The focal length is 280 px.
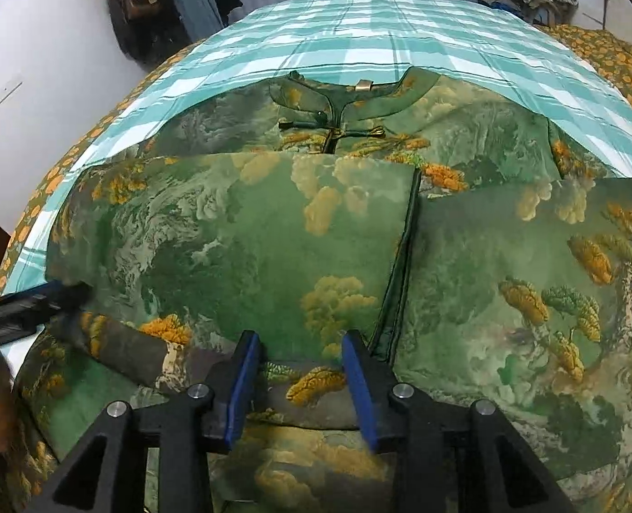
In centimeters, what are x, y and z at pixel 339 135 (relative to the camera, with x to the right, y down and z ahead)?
(1.8, -8.8, 19.0)

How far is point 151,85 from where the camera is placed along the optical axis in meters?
0.52

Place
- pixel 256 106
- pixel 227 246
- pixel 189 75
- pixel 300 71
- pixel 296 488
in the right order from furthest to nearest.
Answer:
pixel 189 75 > pixel 300 71 > pixel 256 106 > pixel 227 246 > pixel 296 488

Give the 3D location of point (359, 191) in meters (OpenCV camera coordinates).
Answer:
(0.021, -0.031, 0.129)

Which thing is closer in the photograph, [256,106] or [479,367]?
[479,367]

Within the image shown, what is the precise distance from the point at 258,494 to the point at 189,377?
0.207 feet

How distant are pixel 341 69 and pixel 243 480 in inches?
16.76

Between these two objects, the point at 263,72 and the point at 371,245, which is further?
the point at 263,72

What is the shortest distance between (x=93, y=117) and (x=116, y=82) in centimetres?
36.9

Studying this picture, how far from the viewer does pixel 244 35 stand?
59.3 centimetres

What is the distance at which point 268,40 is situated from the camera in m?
0.49

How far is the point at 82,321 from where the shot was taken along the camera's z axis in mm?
136

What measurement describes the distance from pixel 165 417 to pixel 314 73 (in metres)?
0.40

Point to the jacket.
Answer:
(258, 240)

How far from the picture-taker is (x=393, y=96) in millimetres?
209

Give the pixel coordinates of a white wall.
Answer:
[32,63]

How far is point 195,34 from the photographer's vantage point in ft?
5.20

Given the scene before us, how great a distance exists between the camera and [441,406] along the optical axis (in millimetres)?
71

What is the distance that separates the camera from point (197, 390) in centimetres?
7.3
